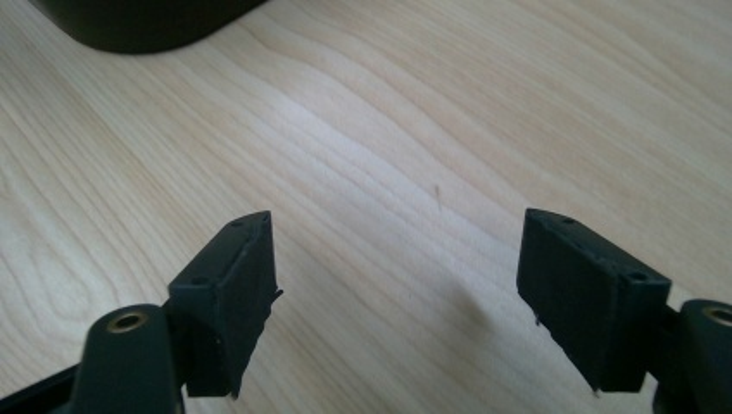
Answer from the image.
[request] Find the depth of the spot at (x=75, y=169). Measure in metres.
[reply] 0.130 m or so.
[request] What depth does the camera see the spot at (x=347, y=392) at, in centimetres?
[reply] Roughly 10.5 cm from the viewpoint.
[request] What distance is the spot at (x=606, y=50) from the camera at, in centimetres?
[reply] Approximately 17.4 cm.
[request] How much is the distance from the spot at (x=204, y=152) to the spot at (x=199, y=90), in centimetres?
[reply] 3.0 cm or so.
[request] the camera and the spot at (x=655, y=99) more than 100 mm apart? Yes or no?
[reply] Yes.
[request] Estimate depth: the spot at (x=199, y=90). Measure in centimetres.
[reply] Roughly 14.8 cm from the viewpoint.
